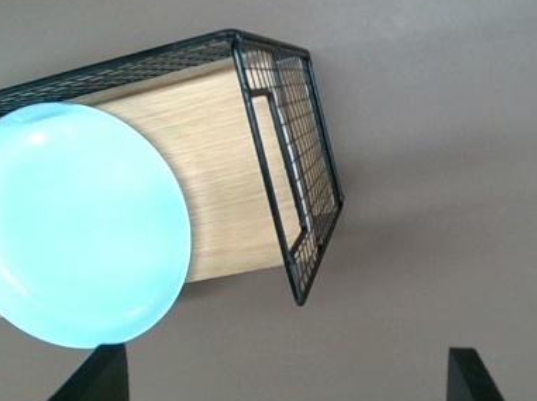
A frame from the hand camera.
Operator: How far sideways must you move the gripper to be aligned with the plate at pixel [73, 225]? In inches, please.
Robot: Left by 7.1 inches
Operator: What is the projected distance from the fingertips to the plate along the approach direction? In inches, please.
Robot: 9.9 inches
